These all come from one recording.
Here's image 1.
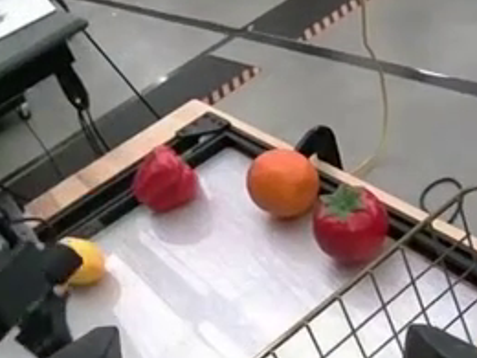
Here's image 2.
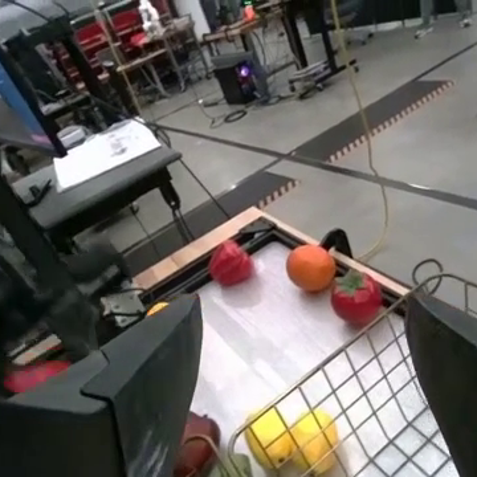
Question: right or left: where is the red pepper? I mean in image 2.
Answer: right

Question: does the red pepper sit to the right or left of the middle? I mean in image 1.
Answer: right

